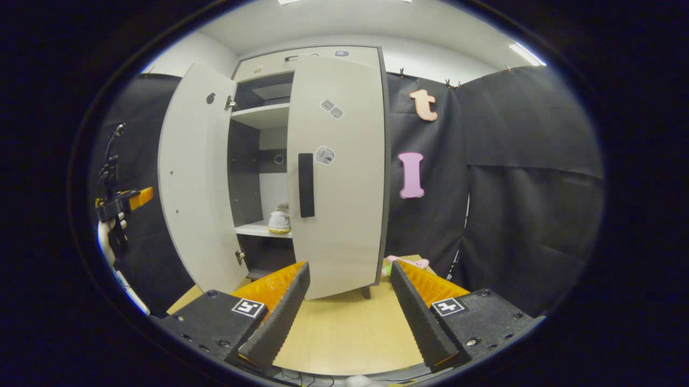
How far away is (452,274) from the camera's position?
110.8cm

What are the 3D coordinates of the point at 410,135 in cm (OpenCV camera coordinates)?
(39.2, -43.0, 92.8)

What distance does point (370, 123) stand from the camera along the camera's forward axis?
0.41 metres

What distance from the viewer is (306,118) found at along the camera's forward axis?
36.7cm

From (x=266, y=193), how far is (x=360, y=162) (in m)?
0.51

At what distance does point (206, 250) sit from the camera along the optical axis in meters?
0.32

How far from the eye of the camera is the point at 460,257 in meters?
1.04

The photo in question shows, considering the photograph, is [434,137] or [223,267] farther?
[434,137]

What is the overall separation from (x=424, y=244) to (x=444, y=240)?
0.548 feet

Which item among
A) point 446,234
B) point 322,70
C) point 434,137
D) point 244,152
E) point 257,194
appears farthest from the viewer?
point 446,234

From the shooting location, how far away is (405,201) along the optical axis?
0.99 m

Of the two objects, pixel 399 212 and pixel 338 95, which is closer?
pixel 338 95

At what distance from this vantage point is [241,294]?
7.9 cm

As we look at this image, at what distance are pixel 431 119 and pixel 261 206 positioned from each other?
1.16 m

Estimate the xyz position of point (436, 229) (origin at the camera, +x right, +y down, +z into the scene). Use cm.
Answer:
(61.4, 24.4, 103.5)

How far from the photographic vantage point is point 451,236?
1.05 meters

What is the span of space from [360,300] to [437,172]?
916mm

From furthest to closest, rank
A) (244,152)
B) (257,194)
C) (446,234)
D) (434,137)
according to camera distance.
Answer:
1. (446,234)
2. (434,137)
3. (257,194)
4. (244,152)

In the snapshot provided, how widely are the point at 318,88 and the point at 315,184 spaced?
291 mm

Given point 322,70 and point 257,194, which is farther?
point 257,194

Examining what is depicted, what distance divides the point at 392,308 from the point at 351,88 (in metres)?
0.81

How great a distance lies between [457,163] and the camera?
946 millimetres

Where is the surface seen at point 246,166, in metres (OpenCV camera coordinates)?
(-0.389, -0.140, 0.586)
